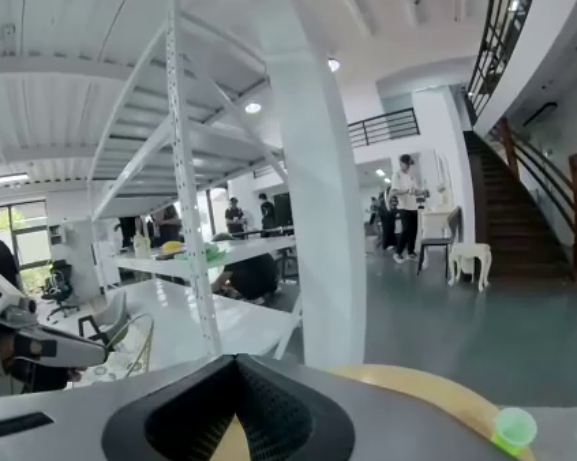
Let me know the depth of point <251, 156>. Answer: 40.3 inches
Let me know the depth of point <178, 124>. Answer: 18.9 inches
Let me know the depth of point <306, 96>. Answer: 30.2 inches
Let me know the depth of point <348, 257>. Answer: 29.5 inches
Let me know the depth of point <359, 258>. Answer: 33.5 inches
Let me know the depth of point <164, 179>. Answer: 40.0 inches
